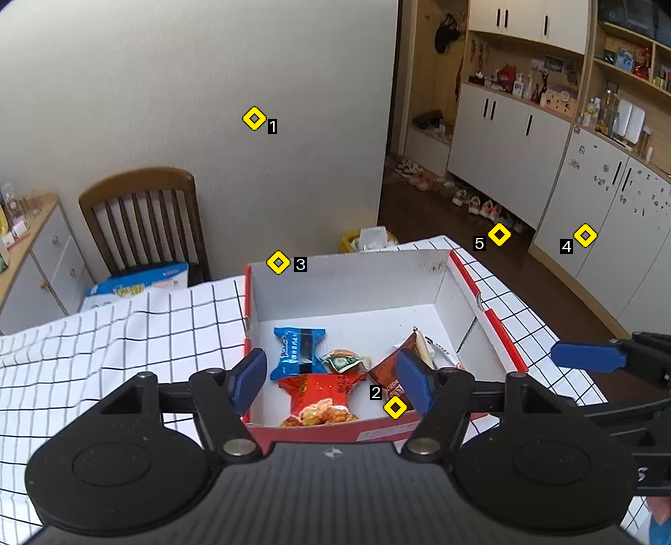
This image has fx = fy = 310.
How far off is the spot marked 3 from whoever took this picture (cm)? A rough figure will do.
about 37 centimeters
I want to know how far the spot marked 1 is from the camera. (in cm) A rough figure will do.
about 92 centimeters
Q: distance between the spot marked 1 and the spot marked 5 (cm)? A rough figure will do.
about 187 centimeters
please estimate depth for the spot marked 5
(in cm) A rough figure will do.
about 204 centimeters
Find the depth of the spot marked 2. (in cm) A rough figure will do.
about 31 centimeters
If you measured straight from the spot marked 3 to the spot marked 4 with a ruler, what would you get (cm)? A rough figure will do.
about 190 centimeters
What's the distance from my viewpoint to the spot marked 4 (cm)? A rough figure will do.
about 140 centimeters
